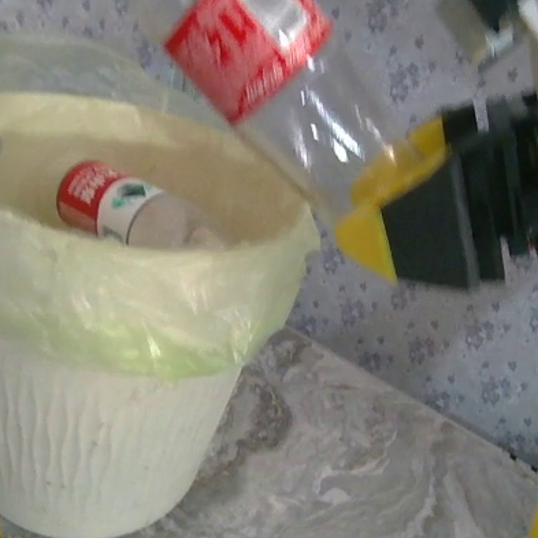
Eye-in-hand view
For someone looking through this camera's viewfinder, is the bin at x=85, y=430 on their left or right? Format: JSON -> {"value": "left"}
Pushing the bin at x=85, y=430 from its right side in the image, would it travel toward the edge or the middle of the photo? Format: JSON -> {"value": "the edge"}
